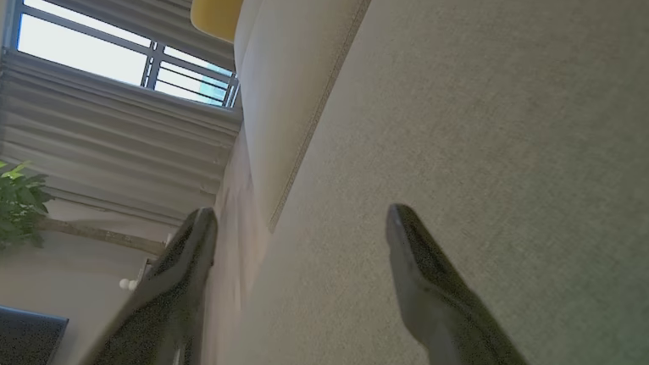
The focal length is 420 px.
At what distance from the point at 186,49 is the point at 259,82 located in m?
2.872

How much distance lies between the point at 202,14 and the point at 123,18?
1145 mm

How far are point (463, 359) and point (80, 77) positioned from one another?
4.127m

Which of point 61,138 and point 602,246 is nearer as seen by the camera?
point 602,246

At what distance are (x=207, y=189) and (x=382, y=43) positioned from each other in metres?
3.981

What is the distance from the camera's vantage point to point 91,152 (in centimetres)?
374.9

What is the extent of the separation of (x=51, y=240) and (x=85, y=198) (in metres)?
0.656

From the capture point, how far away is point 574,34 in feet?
0.531

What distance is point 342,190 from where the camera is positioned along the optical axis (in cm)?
30.0

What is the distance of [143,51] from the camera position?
3586 millimetres

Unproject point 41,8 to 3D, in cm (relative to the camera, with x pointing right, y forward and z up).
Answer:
(-235.9, 329.6, 145.6)

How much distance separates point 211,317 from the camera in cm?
263.7

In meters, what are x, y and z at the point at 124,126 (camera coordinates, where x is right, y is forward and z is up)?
(-1.831, 3.709, 0.515)

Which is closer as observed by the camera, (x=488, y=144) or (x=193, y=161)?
(x=488, y=144)

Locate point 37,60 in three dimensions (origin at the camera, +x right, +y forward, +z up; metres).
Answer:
(-2.425, 3.342, 1.036)

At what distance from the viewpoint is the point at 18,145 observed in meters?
3.586

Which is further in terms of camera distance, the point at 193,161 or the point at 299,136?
the point at 193,161

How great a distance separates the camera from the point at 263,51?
107.6cm

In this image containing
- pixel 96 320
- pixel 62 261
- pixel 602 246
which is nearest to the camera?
pixel 602 246

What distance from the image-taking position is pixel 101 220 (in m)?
3.739

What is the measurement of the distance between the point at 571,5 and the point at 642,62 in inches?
1.69

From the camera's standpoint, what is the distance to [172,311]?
0.243 ft

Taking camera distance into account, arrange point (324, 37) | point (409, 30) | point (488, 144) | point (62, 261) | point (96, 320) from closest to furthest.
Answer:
point (488, 144), point (409, 30), point (324, 37), point (96, 320), point (62, 261)
